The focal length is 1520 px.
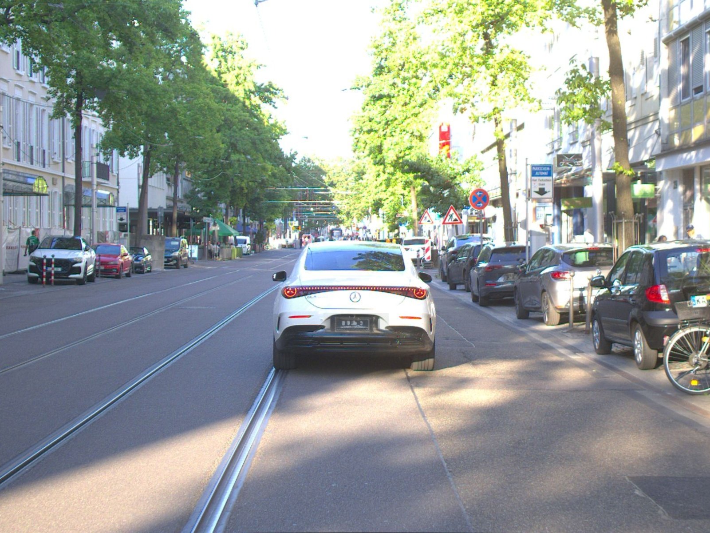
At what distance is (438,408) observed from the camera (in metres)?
13.5

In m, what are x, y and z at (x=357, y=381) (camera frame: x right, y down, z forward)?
(0.03, 1.20, 15.93)

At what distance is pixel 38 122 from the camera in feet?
230

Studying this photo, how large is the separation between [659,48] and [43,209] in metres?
37.5

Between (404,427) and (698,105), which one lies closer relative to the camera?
(404,427)

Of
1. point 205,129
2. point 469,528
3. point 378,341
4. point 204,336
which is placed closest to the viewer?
point 469,528

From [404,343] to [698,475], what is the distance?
6150mm

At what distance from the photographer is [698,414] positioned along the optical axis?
45.5 feet

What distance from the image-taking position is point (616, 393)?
15.5 metres

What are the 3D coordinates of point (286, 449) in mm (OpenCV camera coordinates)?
(-486, 1288, 10776)

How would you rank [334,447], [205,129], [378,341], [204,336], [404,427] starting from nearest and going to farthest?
[334,447]
[404,427]
[378,341]
[204,336]
[205,129]

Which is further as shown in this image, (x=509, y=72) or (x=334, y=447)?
(x=509, y=72)

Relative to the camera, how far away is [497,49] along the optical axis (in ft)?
141

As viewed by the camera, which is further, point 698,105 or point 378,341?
point 698,105

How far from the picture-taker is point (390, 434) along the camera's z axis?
11763 millimetres

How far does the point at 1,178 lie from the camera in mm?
60309

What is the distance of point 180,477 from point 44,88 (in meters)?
64.0

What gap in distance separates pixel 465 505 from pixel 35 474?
2.86m

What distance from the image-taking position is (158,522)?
7946 millimetres

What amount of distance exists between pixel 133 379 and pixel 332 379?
211 centimetres

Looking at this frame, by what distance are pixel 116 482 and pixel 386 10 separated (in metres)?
34.3

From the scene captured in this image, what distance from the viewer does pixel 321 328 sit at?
15.9 metres

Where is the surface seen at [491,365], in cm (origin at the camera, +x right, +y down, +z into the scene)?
(165, 119, 1830)
